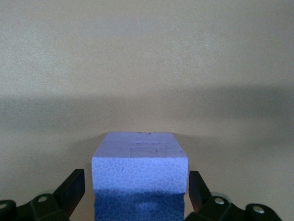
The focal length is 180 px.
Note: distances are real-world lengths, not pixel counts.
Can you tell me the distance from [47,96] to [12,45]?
47mm

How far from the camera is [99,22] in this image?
0.474ft

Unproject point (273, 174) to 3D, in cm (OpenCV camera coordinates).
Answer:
(12.7, 6.2, 17.8)

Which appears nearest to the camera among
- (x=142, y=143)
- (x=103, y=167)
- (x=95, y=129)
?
(x=103, y=167)

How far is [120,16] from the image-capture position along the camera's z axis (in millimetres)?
145

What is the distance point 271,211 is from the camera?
96 mm

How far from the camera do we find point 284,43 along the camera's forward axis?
0.157m

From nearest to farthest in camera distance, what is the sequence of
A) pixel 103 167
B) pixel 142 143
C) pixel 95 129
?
pixel 103 167, pixel 142 143, pixel 95 129

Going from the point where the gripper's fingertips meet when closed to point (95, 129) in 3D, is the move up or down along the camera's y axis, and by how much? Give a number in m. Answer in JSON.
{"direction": "up", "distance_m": 0.047}

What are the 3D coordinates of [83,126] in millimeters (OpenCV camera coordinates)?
(-58, 12, 158)

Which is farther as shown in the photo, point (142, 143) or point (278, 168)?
point (278, 168)

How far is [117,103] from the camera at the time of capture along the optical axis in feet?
0.513

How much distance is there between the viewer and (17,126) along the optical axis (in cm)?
15.4

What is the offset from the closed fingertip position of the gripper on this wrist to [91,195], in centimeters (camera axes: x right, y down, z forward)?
(-4.4, 1.7, 0.5)

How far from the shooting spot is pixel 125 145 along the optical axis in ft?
0.419

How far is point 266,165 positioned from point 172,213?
0.400 ft

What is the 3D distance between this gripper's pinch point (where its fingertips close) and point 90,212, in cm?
5.9

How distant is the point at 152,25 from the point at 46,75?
0.322 ft

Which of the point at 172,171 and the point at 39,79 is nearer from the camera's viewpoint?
the point at 172,171

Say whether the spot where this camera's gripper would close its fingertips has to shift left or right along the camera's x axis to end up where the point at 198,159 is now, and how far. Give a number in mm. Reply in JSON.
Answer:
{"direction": "right", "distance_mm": 58}

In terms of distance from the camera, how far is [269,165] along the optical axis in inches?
6.95

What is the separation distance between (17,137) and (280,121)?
24.3 cm

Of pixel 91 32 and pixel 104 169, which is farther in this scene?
pixel 91 32

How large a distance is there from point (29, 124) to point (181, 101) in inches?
5.34

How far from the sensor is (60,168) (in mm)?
163

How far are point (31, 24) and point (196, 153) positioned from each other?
0.180 m

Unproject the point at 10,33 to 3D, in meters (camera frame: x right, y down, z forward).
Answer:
(-0.111, -0.063, 0.142)
